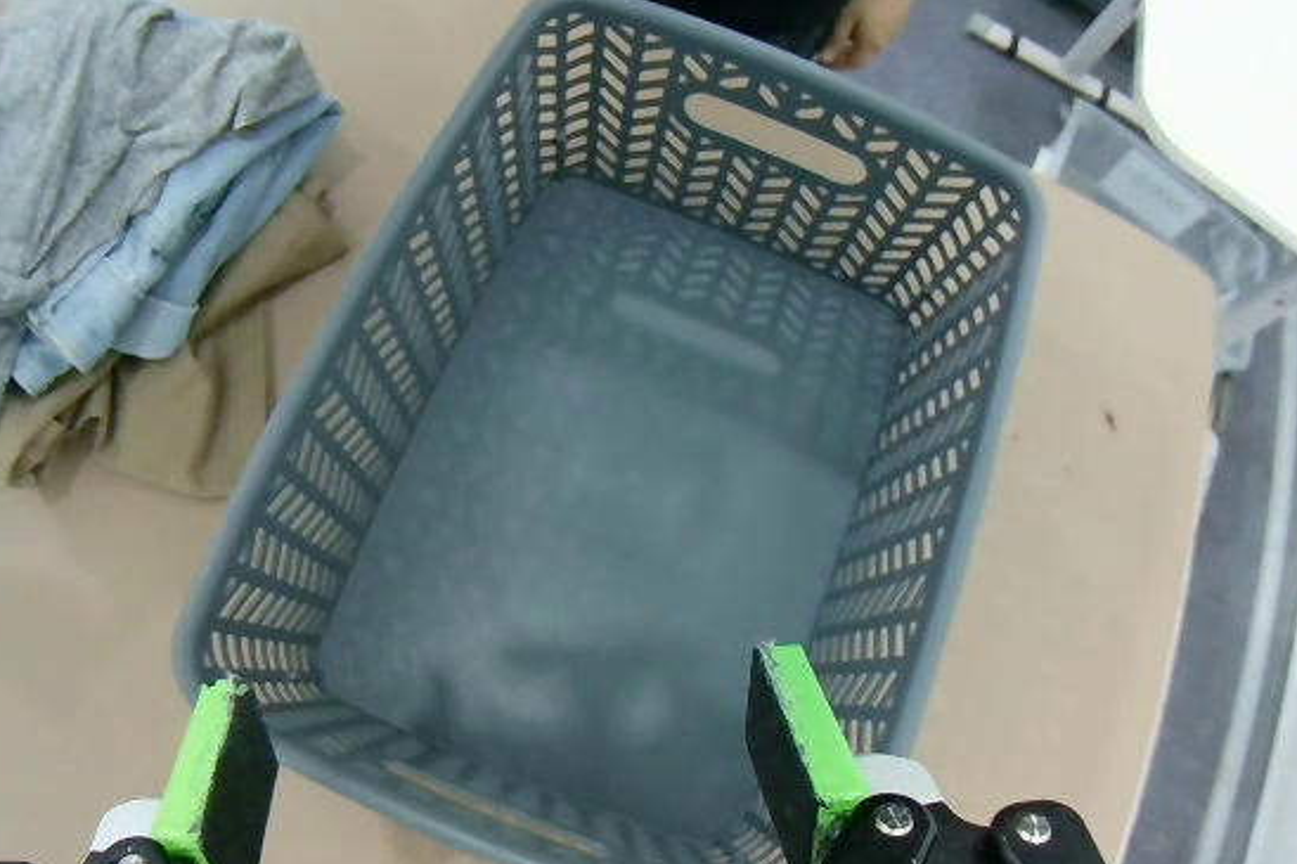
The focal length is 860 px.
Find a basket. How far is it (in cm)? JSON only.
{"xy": [720, 285], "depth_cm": 42.8}
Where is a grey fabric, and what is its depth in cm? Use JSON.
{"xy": [84, 95], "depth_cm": 28.9}
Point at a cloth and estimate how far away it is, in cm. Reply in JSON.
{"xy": [131, 297], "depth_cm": 30.4}
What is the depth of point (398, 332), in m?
0.322
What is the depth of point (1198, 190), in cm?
132.4
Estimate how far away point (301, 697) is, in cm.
32.4
